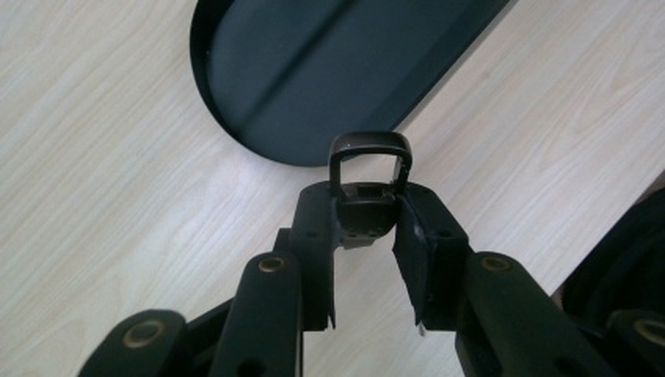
The distance between the lens and point (102,190) is 9.6 inches.
The camera is separated from point (490,14) by 9.6 inches.
Point (563,264) sits 10.1 inches from the camera.
In this image, the depth of point (628,135) is roughly 10.2 inches.
The distance between the camera and point (356,91) comes out to 9.8 inches.
distance from point (102,190) to point (490,14) is roughly 12.1 inches
Point (88,175) has a depth from the camera of 9.5 inches.
In this image, the depth of point (259,236) is roughly 9.8 inches.
